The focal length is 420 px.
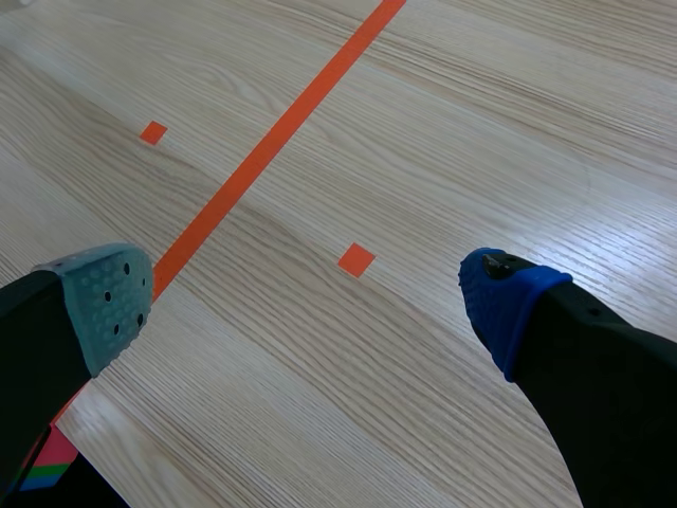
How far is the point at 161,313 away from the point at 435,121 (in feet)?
0.831

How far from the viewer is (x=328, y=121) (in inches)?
13.36

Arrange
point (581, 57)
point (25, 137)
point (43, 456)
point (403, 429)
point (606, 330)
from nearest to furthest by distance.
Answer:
point (606, 330) < point (403, 429) < point (43, 456) < point (581, 57) < point (25, 137)

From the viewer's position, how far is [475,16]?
14.11 inches

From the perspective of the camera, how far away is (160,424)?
0.885ft

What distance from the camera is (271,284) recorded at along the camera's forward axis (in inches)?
11.60

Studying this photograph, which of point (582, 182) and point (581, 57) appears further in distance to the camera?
point (581, 57)

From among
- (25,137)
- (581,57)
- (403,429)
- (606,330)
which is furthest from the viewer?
(25,137)

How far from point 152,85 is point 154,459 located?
1.040ft

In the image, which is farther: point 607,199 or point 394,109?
point 394,109

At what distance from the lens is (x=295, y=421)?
26.0 cm

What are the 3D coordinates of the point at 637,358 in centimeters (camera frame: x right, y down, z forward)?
(4.5, 1.6, 6.2)

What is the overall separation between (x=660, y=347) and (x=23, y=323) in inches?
4.17

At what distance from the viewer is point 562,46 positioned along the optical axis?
33.5 cm

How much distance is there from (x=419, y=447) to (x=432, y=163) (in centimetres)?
19.6

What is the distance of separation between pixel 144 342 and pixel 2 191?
0.210 metres

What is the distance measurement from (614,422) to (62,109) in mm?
474

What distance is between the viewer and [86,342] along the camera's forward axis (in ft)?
0.294

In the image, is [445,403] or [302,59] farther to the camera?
[302,59]

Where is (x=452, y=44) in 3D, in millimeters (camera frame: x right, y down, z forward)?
(92, -177, 351)

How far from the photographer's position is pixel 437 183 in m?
0.306

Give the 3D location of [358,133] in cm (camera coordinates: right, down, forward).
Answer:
(1.1, -9.4, 33.1)

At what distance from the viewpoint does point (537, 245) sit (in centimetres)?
27.9
